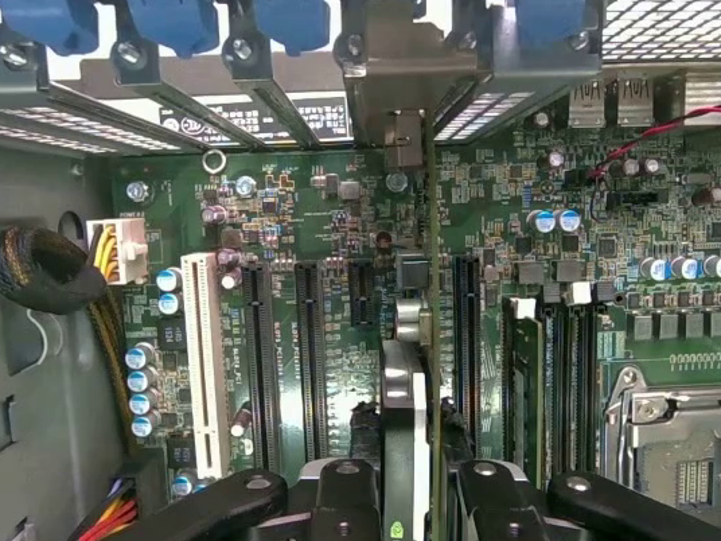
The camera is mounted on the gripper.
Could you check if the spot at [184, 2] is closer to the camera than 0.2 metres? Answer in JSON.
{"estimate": true}
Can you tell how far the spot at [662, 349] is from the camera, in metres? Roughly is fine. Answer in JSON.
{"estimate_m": 0.21}
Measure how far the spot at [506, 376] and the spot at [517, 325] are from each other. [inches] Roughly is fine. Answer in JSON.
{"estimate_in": 1}
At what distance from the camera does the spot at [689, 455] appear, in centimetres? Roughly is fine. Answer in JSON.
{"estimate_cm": 21}
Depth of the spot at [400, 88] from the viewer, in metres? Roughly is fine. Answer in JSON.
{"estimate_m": 0.11}
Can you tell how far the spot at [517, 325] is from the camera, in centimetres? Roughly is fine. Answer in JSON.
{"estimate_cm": 20}
